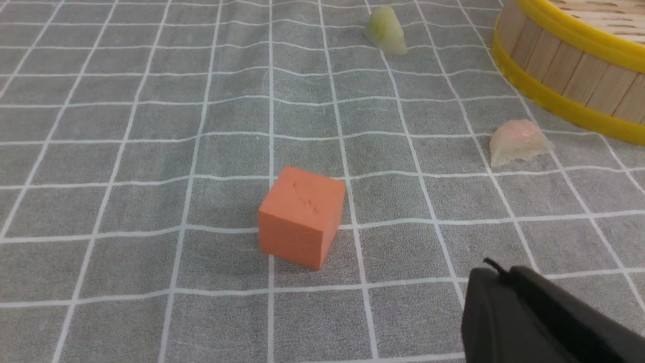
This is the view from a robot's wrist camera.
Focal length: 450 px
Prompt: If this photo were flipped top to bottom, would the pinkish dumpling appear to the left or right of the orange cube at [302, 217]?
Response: right

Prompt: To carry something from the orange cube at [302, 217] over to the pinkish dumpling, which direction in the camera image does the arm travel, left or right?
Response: right

